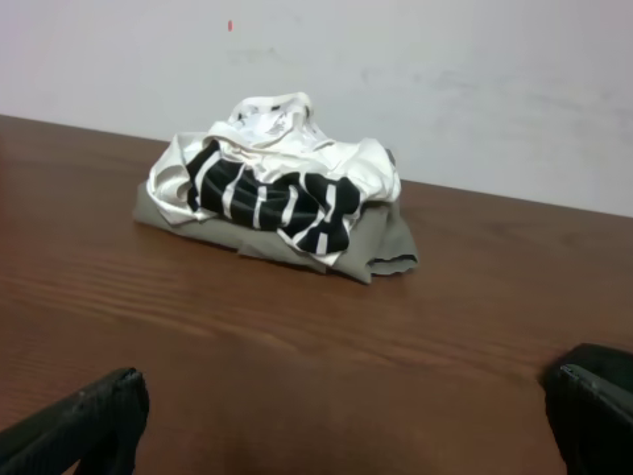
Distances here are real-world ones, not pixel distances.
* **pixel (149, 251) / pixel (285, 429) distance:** 9 inches
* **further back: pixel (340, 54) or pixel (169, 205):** pixel (340, 54)
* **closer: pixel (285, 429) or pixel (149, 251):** pixel (285, 429)
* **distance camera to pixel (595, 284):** 17 inches
